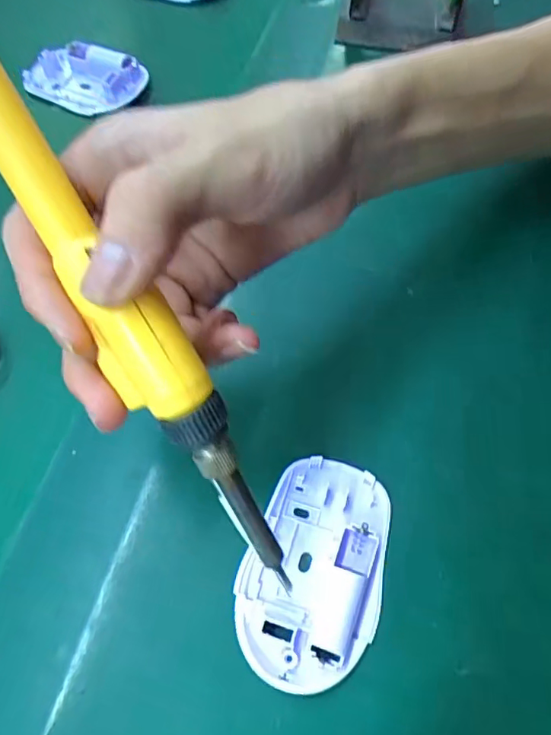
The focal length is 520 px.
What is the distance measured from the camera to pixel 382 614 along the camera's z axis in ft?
0.762

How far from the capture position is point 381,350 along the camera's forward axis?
11.89 inches

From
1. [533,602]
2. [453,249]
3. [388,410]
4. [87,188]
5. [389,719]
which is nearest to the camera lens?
[87,188]

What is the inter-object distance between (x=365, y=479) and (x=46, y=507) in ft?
0.515

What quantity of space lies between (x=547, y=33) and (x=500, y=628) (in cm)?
27.7

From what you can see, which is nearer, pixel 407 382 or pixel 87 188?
pixel 87 188

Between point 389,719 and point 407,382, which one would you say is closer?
point 389,719

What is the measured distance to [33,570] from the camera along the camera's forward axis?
0.806 feet

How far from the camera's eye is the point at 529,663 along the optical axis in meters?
0.225

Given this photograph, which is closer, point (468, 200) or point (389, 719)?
point (389, 719)

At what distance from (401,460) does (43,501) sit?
181mm

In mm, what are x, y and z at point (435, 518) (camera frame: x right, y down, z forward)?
(78, 74, 256)

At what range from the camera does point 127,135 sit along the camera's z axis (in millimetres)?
165

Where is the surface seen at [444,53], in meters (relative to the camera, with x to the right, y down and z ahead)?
(0.070, -0.130, 0.217)

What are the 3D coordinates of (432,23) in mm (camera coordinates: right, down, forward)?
(113, -247, 375)

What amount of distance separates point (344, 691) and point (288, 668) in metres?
0.025

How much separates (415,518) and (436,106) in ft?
0.603

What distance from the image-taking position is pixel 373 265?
0.309 m

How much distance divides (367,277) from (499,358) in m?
0.090

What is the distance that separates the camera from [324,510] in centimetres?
25.0

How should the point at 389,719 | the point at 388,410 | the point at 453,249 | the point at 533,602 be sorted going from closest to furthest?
the point at 389,719
the point at 533,602
the point at 388,410
the point at 453,249

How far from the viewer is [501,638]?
0.754ft

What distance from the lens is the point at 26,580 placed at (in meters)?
0.243
